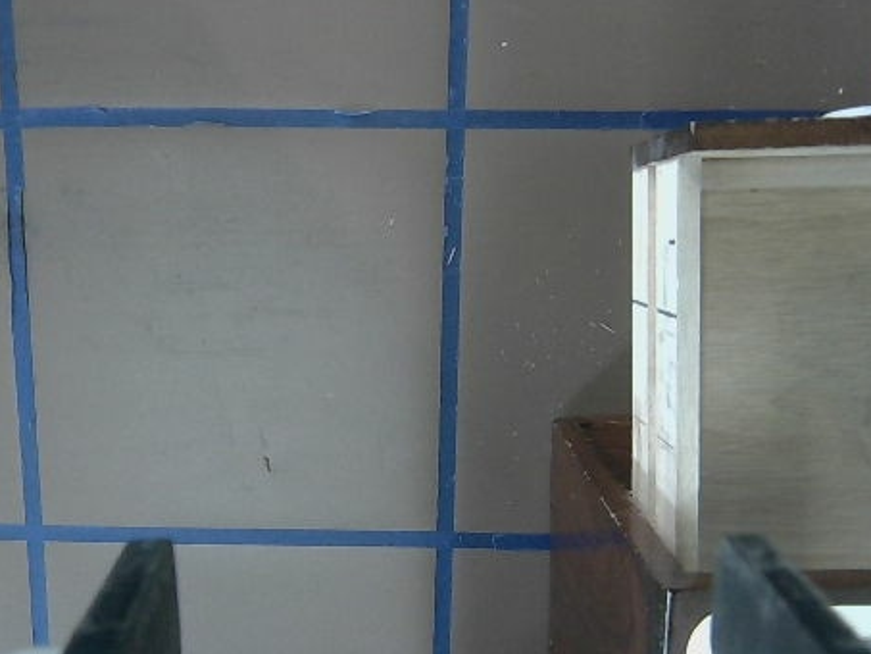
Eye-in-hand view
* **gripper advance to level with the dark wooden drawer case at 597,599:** 0.208m
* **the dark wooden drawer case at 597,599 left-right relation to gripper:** right
